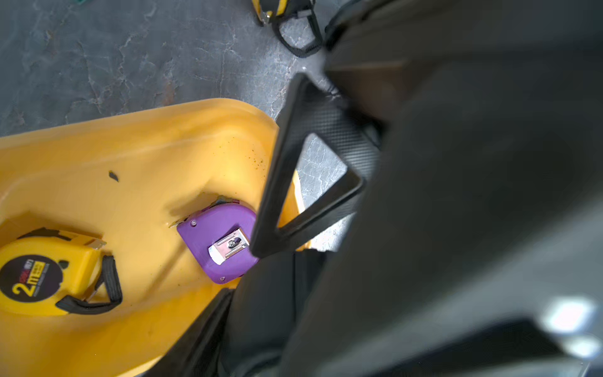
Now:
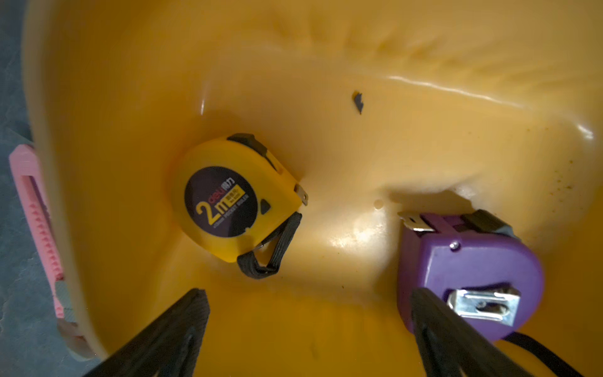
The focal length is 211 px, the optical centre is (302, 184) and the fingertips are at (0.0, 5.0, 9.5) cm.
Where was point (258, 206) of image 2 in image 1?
[59, 266]
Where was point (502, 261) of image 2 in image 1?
[226, 216]
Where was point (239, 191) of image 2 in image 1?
[40, 264]
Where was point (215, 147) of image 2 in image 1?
[10, 247]
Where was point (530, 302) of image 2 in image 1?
[250, 227]
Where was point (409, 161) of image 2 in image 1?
[167, 190]
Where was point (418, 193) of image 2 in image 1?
[185, 203]
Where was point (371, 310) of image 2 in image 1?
[201, 287]
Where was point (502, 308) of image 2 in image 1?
[242, 239]
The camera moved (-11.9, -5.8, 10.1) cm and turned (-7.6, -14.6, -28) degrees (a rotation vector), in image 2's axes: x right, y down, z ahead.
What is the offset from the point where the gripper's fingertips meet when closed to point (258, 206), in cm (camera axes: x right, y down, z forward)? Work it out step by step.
In image 1: (59, 266)
Lens distortion: small
Without the rotation = (59, 266) rotated by (7.6, 14.6, 28) degrees = (156, 138)
Disparity in x = 156 - 258 = -102 px
Pixels from centre = 156 - 302 = -146 px
Depth = (focal length * move right - pixels from centre * move ahead) / disparity = (211 * (-11.9) - (-146) * 10.1) / (-102) = (-2510.9 - (-1474.6)) / (-102) = -1036.3 / (-102) = 10.2 cm
Right of the camera = (x - centre x) * depth / focal length = (258 - 302) * 10.2 / 211 = -2.1 cm
Down from the camera = (y - centre y) * depth / focal length = (206 - 184) * 10.2 / 211 = 1.1 cm
Offset = (right, down, depth) - fingertips = (-2.1, 1.1, 10.2) - (0.0, 5.0, 9.5) = (-2.1, -3.9, 0.7) cm
Would closing now pinch that exact spot? no
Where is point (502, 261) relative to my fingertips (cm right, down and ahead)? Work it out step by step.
In image 1: (226, 216)
Lens distortion: small
Without the rotation = (226, 216) rotated by (7.6, 14.6, 28) degrees = (282, 163)
Disparity in x = 282 - 502 = -220 px
Pixels from centre = 282 - 302 = -20 px
Depth = (focal length * move right - pixels from centre * move ahead) / disparity = (211 * (-11.9) - (-20) * 10.1) / (-220) = (-2510.9 - (-202)) / (-220) = -2308.9 / (-220) = 10.5 cm
Right of the camera ~ 10.0 cm
Down from the camera ~ 3.6 cm
Offset = (right, down, depth) - fingertips = (10.0, 3.6, 10.5) - (0.0, 5.0, 9.5) = (10.0, -1.4, 1.0) cm
Would closing now pinch that exact spot? no
